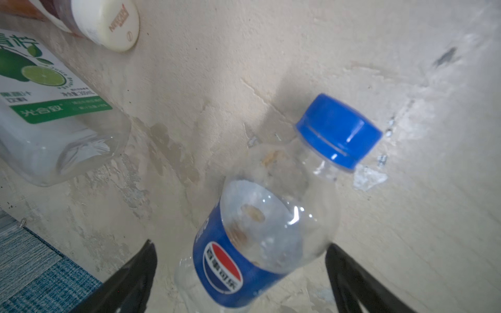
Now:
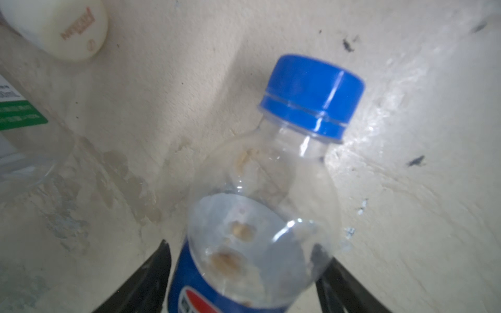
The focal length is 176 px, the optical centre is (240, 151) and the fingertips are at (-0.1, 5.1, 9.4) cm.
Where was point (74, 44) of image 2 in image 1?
[118, 36]
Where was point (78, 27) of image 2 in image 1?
[118, 21]
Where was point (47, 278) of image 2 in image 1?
[128, 244]
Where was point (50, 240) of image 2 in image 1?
[126, 209]
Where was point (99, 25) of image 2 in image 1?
[133, 19]
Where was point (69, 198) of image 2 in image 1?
[133, 172]
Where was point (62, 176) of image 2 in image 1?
[126, 154]
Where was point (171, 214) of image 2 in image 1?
[206, 172]
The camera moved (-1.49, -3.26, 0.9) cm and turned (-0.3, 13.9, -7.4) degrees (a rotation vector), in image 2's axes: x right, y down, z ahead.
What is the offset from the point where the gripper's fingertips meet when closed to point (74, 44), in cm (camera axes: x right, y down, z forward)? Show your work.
In image 1: (118, 36)
Lens distortion: small
Corrected for the turn = (118, 36) rotated by (0.3, -13.9, 7.4) degrees = (62, -13)
Parallax in y = -13 - 44 = -57 px
Pixels from centre = -13 - 151 = -164 px
Depth = (focal length · move down - pixels from centre · move ahead) / parallax = (176 · (-3.26) - (-164) · 0.9) / (-57) = (-573.76 - (-147.6)) / (-57) = -426.16 / (-57) = 7.5 cm
Right of the camera ≈ -7.1 cm
Down from the camera ≈ -4.3 cm
Offset = (right, down, depth) - fingertips = (-7.1, -4.3, 7.5) - (-0.1, 5.1, 9.4) = (-7.0, -9.4, -1.9) cm
Between the fingers? no
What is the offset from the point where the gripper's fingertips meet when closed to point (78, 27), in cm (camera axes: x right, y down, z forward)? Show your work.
In image 1: (118, 21)
Lens distortion: small
Corrected for the turn = (118, 21) rotated by (0.3, -13.9, 7.4) degrees = (64, -31)
Parallax in y = -31 - 27 = -58 px
Pixels from centre = -31 - 151 = -182 px
Depth = (focal length · move down - pixels from centre · move ahead) / parallax = (176 · (-3.26) - (-182) · 0.9) / (-58) = (-573.76 - (-163.8)) / (-58) = -409.96 / (-58) = 7.1 cm
Right of the camera ≈ -6.6 cm
Down from the camera ≈ -4.7 cm
Offset = (right, down, depth) - fingertips = (-6.6, -4.7, 7.1) - (-0.1, 5.1, 9.4) = (-6.5, -9.8, -2.3) cm
Between the fingers? no
